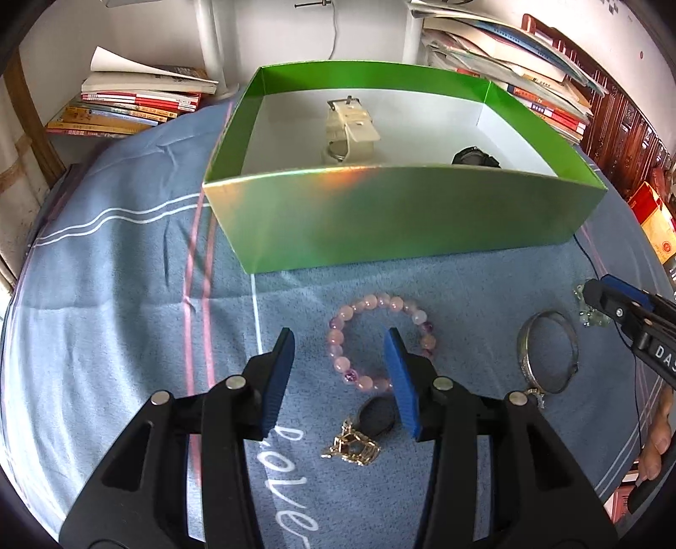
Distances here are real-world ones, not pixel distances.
Euclidean distance the spot at pixel (x=302, y=251) to the spot at pixel (x=437, y=368): 0.098 metres
Euclidean distance the spot at pixel (x=320, y=255) to the spot at pixel (x=234, y=240): 0.048 metres
Euclidean distance the spot at pixel (x=174, y=401) to the spot at pixel (x=298, y=134): 0.254 metres
depth of the spot at pixel (x=174, y=401): 0.064 metres
camera depth of the spot at pixel (x=437, y=368): 0.126 metres
the spot at pixel (x=416, y=455) depth from viewpoint: 0.101 metres
the spot at pixel (x=298, y=134) distance to camera: 0.241 metres
viewer distance to the spot at pixel (x=320, y=255): 0.146 metres
